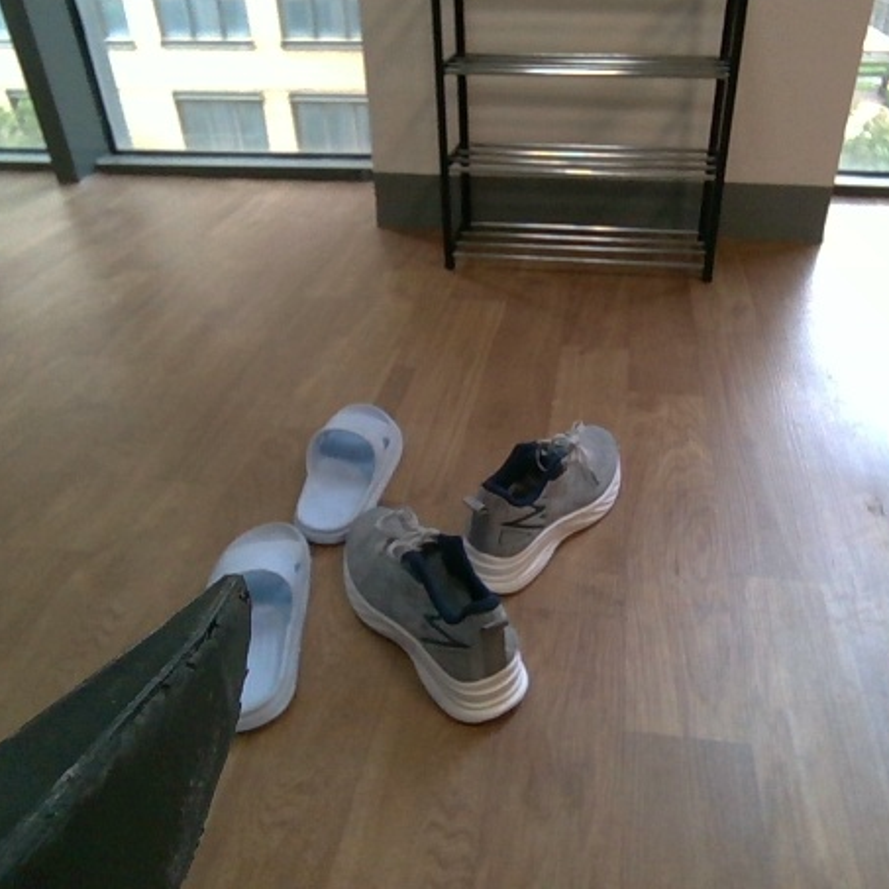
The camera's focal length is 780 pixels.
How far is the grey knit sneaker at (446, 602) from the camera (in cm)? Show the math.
True size ≈ 9.4 cm
Edges: (400, 644), (476, 576)
Apparent size = √((476 - 400)² + (644 - 576)²) = 102 px
Distance from the camera = focal length · true size / apparent size = 780 · 9.4 / 102 = 71.9 cm
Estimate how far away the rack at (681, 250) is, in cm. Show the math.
True size ≈ 55.9 cm
Edges: (438, 113), (731, 113)
Apparent size = 731 - 438 = 293 px
Distance from the camera = focal length · true size / apparent size = 780 · 55.9 / 293 = 148.8 cm
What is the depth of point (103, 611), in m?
0.78
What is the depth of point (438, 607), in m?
0.67
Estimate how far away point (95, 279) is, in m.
1.48
